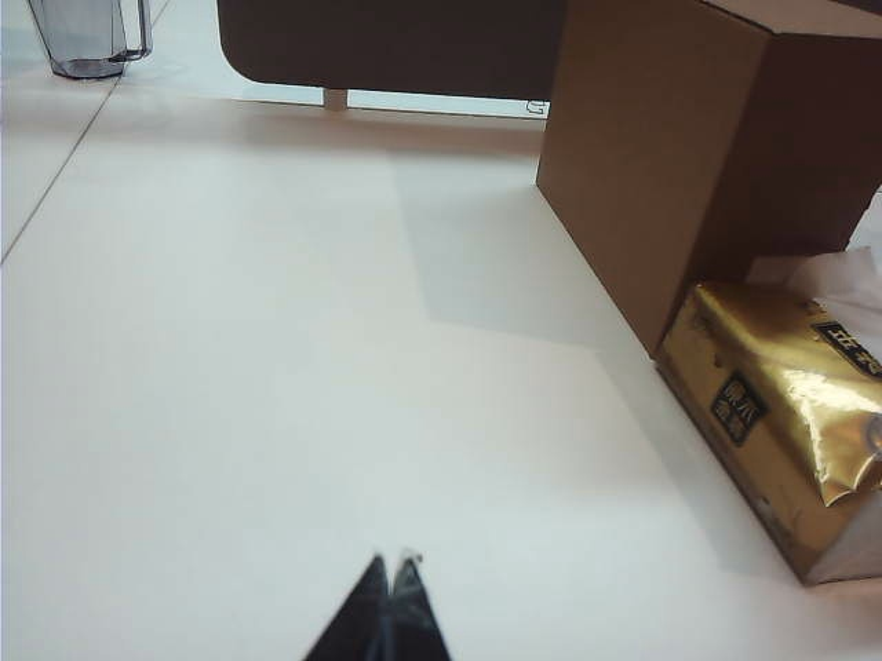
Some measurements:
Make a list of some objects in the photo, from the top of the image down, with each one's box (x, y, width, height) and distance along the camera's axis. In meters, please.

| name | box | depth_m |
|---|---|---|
| brown cardboard box | [537, 0, 345, 354] | 0.313 |
| clear plastic pitcher | [28, 0, 124, 78] | 0.573 |
| gold tissue pack | [657, 282, 225, 302] | 0.261 |

